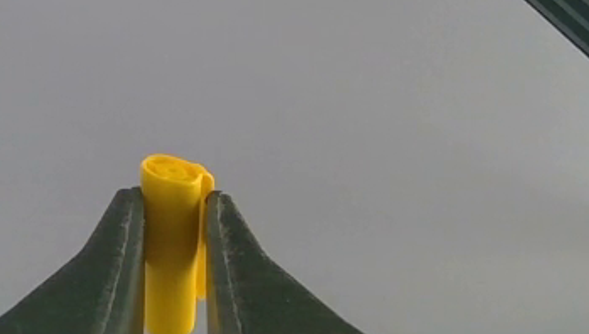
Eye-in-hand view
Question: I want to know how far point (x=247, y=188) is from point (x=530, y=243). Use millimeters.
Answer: About 330 mm

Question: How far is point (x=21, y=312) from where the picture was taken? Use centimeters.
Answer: About 8.2 cm

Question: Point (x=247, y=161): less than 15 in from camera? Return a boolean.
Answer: False

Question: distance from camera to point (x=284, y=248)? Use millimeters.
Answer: About 863 mm

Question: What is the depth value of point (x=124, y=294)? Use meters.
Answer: About 0.090 m

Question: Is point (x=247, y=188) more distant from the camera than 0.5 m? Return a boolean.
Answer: True

